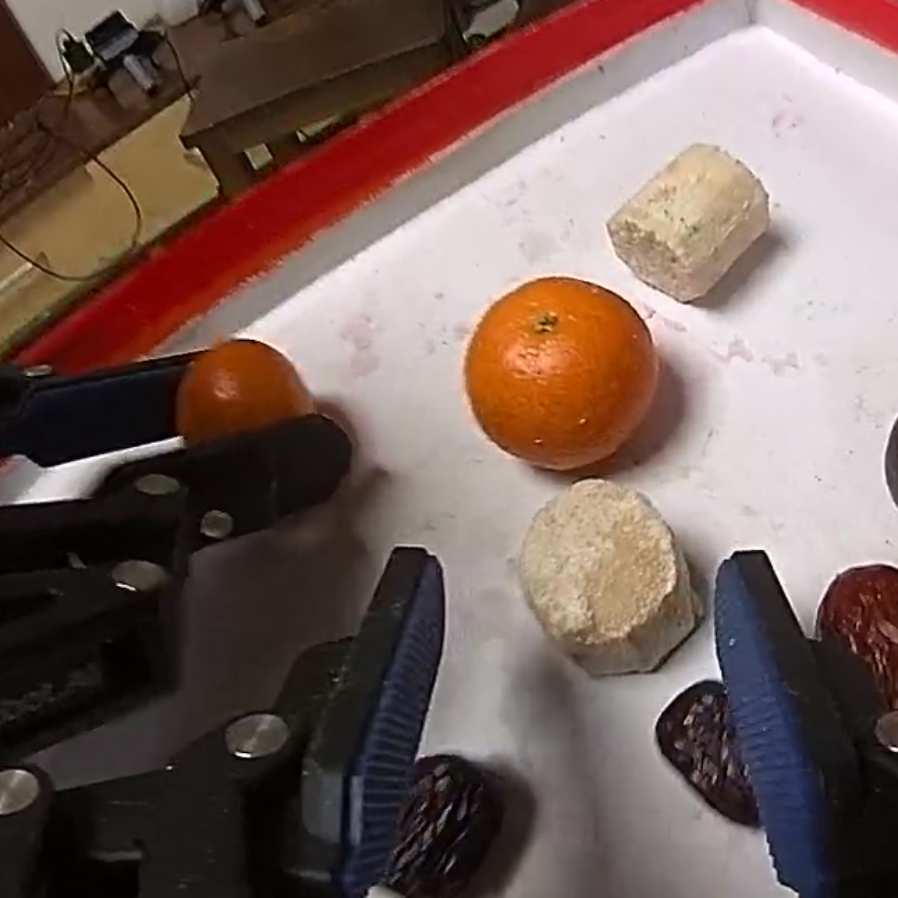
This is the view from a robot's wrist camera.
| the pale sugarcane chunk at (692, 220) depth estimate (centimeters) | 17.6 |
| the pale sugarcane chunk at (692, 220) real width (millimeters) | 34 |
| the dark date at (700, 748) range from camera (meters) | 0.122 |
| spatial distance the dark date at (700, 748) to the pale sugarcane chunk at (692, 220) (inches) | 4.1 |
